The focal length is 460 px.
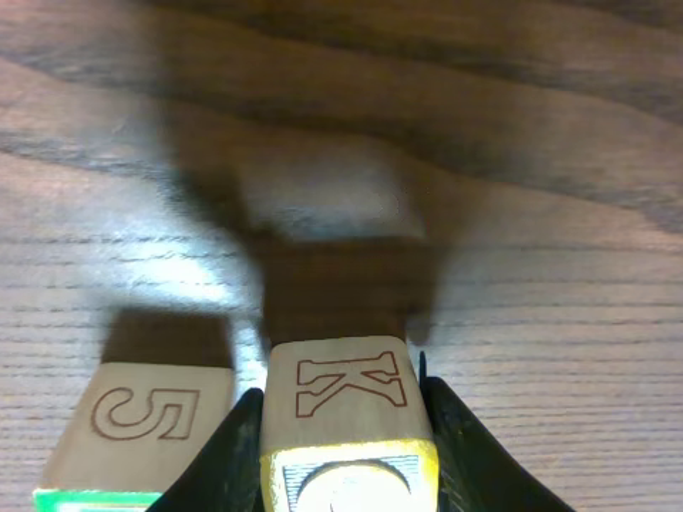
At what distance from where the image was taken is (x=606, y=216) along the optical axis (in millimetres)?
90

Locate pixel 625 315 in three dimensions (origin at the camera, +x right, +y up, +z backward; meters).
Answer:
(0.064, -0.013, -0.104)

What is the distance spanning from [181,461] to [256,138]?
0.060 meters

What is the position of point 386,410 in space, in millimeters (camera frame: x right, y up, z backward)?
(8, -27, -81)

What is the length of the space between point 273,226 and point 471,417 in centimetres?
4.8

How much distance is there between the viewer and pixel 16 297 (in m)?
0.091

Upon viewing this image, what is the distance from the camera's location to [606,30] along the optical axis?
0.240ft

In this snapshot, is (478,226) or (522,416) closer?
(478,226)

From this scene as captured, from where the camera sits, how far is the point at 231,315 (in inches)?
3.80

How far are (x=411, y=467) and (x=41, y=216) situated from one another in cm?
7.9

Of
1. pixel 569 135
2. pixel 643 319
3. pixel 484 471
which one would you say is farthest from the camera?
pixel 643 319

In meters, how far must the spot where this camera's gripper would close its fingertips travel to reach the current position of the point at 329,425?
0.017

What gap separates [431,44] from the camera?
0.237 feet

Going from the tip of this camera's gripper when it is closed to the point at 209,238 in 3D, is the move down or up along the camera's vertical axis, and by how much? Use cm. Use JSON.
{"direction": "up", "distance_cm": 3.8}

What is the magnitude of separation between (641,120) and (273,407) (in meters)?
0.082

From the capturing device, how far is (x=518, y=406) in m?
0.117

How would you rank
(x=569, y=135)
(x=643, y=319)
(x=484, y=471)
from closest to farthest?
(x=484, y=471) → (x=569, y=135) → (x=643, y=319)

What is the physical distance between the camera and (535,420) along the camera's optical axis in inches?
4.74

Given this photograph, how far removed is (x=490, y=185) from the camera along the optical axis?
85 mm

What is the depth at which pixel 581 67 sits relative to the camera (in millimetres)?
76

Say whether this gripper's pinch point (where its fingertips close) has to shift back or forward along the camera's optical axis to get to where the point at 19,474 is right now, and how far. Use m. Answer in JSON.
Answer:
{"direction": "forward", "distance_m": 0.023}

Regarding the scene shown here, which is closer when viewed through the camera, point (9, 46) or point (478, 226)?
point (9, 46)

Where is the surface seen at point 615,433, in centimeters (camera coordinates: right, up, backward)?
(7.4, -4.8, -12.5)

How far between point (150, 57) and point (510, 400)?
10.8cm

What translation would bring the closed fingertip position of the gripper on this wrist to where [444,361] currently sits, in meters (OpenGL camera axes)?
(0.026, 0.010, -0.012)
